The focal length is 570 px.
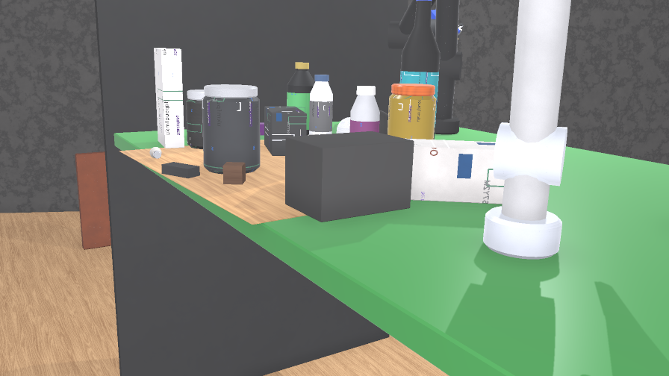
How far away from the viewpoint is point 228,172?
801 mm

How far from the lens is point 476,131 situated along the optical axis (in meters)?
1.413

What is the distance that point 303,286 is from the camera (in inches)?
64.47

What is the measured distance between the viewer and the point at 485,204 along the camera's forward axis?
73.9cm

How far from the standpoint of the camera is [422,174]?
0.739 metres

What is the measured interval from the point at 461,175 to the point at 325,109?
53.1 centimetres

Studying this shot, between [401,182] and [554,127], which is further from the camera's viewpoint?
[401,182]

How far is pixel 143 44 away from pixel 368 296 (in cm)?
99.5

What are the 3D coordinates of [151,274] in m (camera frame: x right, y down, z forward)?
(-0.442, 0.208, 1.385)

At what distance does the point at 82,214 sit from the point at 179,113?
170.2 centimetres

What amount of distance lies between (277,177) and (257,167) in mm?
49

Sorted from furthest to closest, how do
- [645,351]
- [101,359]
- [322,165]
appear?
[101,359]
[322,165]
[645,351]

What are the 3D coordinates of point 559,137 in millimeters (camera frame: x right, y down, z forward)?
(206, -46, 525)

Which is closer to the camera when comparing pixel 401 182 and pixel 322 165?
pixel 322 165

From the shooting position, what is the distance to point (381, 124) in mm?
1171

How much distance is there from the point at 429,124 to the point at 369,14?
0.781 m

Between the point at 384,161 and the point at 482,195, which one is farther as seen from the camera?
the point at 482,195

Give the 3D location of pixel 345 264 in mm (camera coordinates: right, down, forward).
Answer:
(10, 69, 521)

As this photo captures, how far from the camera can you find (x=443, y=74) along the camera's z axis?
4.362 feet

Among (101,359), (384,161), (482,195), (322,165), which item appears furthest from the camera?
(101,359)

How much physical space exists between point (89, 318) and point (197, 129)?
118.2cm

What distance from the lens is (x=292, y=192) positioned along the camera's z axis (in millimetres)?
691

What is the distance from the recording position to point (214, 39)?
1345 mm
